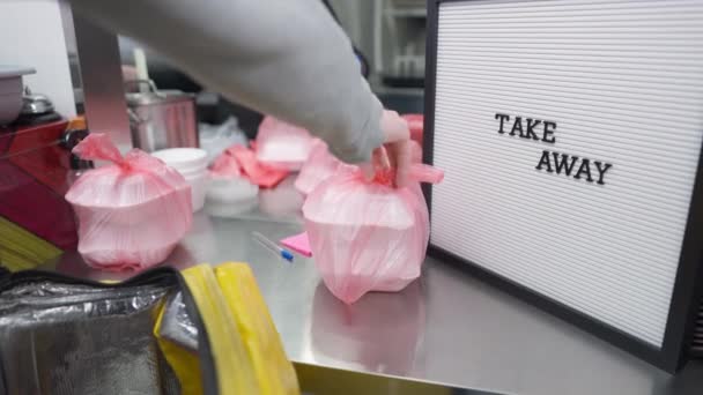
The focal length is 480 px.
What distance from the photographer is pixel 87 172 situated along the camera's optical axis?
0.88 metres

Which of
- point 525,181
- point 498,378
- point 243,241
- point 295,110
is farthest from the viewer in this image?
point 243,241

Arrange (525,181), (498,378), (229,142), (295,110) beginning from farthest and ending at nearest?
(229,142) > (525,181) > (498,378) > (295,110)

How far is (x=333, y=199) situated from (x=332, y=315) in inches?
7.1

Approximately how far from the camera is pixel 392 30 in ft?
5.55

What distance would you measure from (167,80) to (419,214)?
129 cm

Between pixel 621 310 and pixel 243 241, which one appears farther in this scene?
pixel 243 241

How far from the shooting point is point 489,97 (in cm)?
74

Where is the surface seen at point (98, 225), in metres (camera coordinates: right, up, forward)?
(-0.44, -0.05, 0.84)

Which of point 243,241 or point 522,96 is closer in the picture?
point 522,96

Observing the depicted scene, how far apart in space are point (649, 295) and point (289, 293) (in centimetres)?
51

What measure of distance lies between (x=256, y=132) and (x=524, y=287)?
3.81 feet

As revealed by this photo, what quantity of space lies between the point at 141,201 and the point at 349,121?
47cm

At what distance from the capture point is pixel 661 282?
1.92ft

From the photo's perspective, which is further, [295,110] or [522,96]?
[522,96]

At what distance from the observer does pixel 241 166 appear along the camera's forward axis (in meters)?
1.35

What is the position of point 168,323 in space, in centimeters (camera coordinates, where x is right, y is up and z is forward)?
(-21, -14, 55)

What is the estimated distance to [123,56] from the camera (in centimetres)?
121

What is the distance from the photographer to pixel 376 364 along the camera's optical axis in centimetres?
63

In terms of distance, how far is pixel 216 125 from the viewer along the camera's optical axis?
172 centimetres

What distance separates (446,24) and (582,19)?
0.73 ft

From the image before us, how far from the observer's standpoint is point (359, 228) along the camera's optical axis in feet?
2.36

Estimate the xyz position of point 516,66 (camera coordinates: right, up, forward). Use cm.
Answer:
(24, 19, 70)
